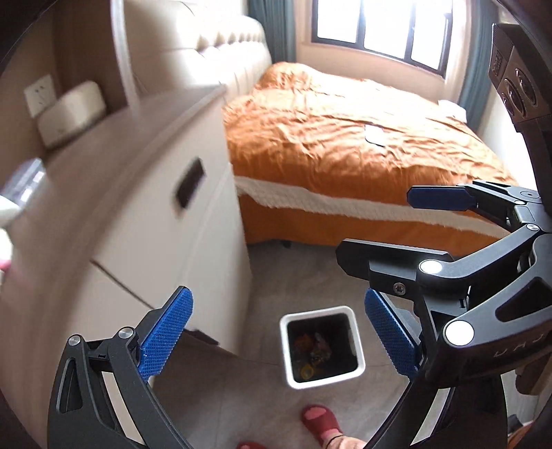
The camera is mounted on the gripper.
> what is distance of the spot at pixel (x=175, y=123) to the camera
about 179 millimetres
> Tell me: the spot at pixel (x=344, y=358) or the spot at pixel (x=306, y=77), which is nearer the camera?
the spot at pixel (x=344, y=358)
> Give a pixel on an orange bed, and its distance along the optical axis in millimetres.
(x=345, y=137), 706 millimetres
